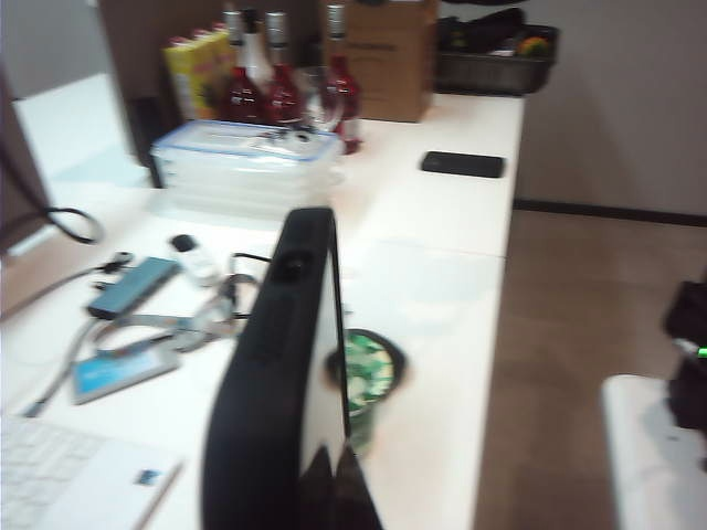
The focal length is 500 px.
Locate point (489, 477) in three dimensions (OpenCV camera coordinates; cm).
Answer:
(31.9, 53.2, 126.8)

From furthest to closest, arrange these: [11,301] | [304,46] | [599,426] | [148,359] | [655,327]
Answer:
[655,327] > [304,46] > [599,426] > [11,301] > [148,359]

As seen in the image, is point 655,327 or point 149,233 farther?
point 655,327

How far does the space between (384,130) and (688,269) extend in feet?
4.981

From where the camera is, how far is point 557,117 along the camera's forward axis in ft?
7.089

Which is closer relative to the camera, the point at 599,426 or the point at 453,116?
the point at 453,116

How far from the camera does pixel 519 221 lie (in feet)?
7.729

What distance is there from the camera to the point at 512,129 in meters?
1.187

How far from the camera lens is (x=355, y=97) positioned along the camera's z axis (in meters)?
1.032

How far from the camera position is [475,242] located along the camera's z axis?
77.1cm

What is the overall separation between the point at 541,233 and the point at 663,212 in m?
0.548

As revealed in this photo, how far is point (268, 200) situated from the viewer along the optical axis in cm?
82.3

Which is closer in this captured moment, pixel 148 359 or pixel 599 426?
pixel 148 359

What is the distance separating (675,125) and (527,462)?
1551 millimetres

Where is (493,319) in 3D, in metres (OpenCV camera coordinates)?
(0.161, 0.066, 0.619)

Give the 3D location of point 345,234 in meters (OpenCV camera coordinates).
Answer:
(-0.029, -0.051, 0.799)

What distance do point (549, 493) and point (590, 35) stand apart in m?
1.666

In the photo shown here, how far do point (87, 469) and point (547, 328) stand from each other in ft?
5.096

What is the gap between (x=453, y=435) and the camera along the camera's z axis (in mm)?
480

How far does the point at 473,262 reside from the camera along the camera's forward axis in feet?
2.386

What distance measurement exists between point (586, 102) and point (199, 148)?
5.941ft

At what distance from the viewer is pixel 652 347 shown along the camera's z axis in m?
1.646

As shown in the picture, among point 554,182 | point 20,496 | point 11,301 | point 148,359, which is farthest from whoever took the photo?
point 554,182
